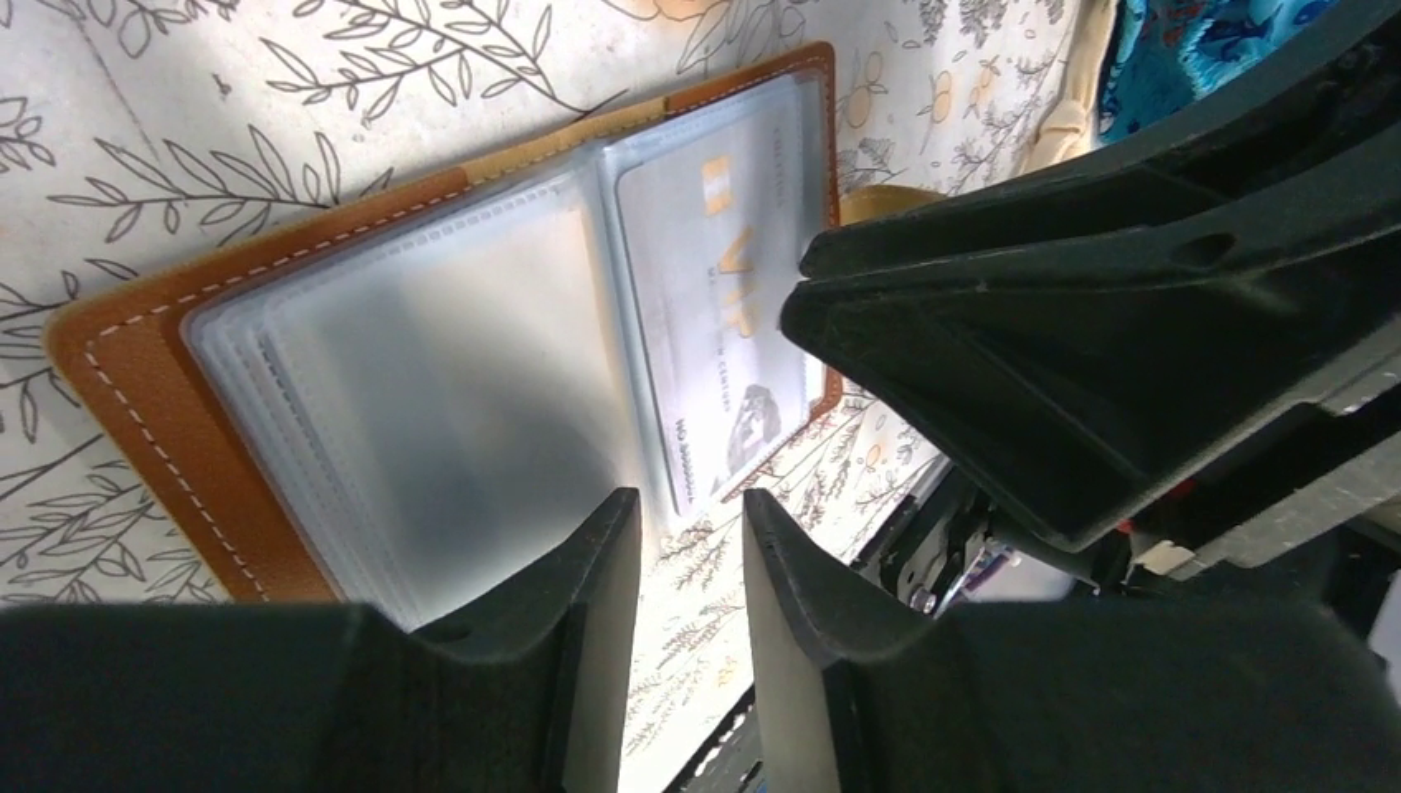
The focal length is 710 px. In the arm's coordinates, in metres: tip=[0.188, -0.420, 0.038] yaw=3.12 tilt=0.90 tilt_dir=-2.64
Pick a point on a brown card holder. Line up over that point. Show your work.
Brown card holder: pixel (114, 342)
Where the gripper would land: (643, 467)
Gap right in the picture ≈ -0.080 m
Gap up in the picture ≈ 0.052 m
Picture right, in the arm's axes = (cos(yaw), sin(yaw)) = (cos(3.12), sin(3.12)) = (-1.000, 0.022)
Picture up, in the arm's axes = (-sin(yaw), cos(yaw)) = (-0.022, -1.000)
Move = gap right * picture right + gap up * picture up = -0.080 * (-1.000, 0.022) + 0.052 * (-0.022, -1.000) = (0.079, -0.054) m
Goal = tip + move = (0.188, -0.420) + (0.079, -0.054) = (0.267, -0.474) m
Distance to move = sqrt(0.079^2 + (-0.054)^2) = 0.096 m
Already lined up (within 0.02 m)? 0.096 >= 0.02, so no
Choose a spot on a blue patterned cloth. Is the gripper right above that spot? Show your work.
Blue patterned cloth: pixel (1193, 42)
Where the gripper would land: (643, 467)
Gap right in the picture ≈ 0.280 m
Gap up in the picture ≈ 0.087 m
Picture right, in the arm's axes = (cos(yaw), sin(yaw)) = (cos(3.12), sin(3.12)) = (-1.000, 0.022)
Picture up, in the arm's axes = (-sin(yaw), cos(yaw)) = (-0.022, -1.000)
Move = gap right * picture right + gap up * picture up = 0.280 * (-1.000, 0.022) + 0.087 * (-0.022, -1.000) = (-0.282, -0.081) m
Goal = tip + move = (0.188, -0.420) + (-0.282, -0.081) = (-0.094, -0.501) m
Distance to move = sqrt((-0.282)^2 + (-0.081)^2) = 0.293 m
Lined up (within 0.02 m)? 0.293 >= 0.02, so no
